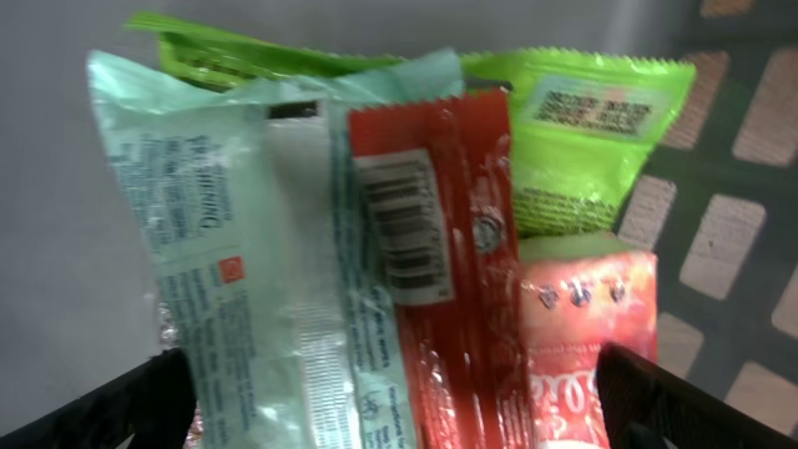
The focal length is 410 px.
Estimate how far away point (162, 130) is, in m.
0.084
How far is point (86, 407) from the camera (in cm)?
6.6
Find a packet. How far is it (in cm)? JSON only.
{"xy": [430, 147], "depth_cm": 7.8}
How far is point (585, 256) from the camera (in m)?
0.089
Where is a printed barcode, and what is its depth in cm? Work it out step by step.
Pixel: (397, 175)
Opposite edges: (392, 155), (429, 302)
Size in pixels = sqrt((429 - 392)^2 + (302 - 155)^2) = 152 px
Actual size ≈ 3.1 cm
Distance from the camera = focal length * actual size / size in pixels = 410 * 3.1 / 152 = 8.4 cm
